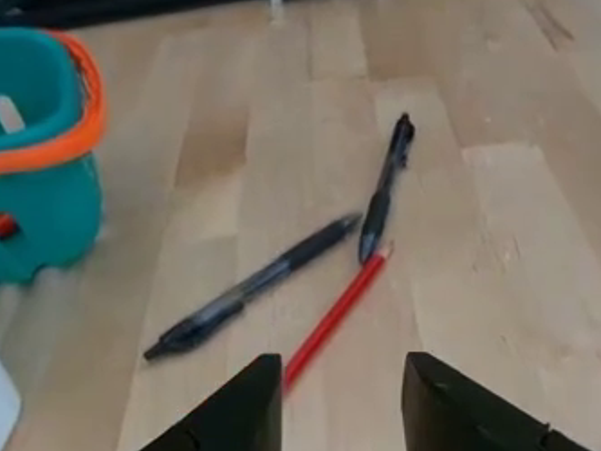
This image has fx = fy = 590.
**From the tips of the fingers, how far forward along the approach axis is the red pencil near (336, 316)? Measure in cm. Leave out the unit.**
17.2

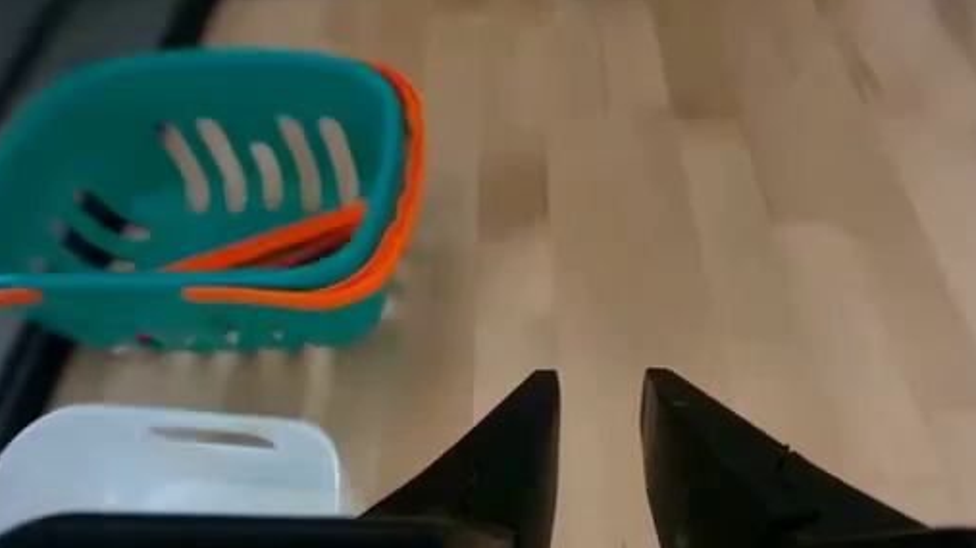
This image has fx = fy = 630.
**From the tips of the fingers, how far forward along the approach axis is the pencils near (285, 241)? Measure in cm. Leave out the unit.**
26.9

